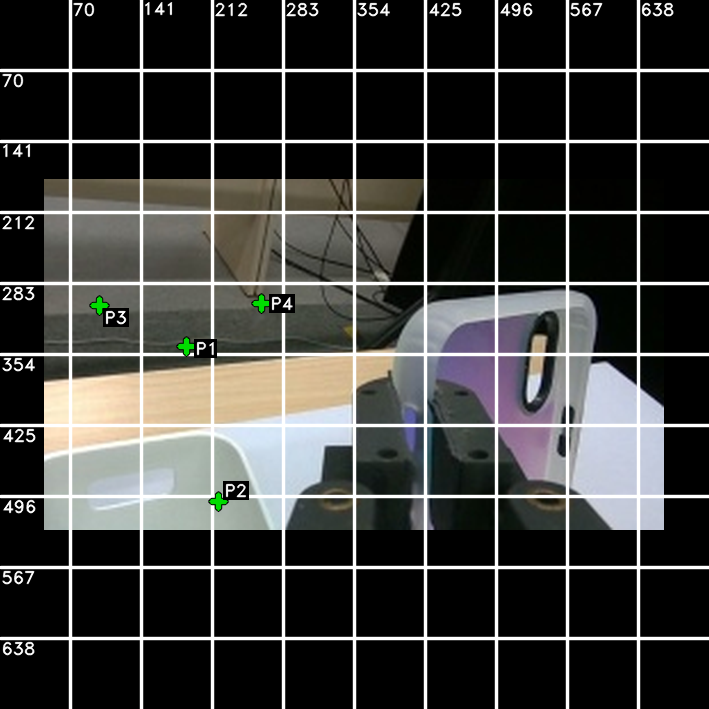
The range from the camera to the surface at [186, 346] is one hundred forty-six centimetres.
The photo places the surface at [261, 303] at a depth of one hundred seventy-five centimetres.
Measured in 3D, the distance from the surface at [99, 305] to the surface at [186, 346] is thirty centimetres.
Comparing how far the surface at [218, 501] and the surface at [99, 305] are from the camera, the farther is the surface at [99, 305].
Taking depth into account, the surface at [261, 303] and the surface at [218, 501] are one hundred fifty-three centimetres apart.
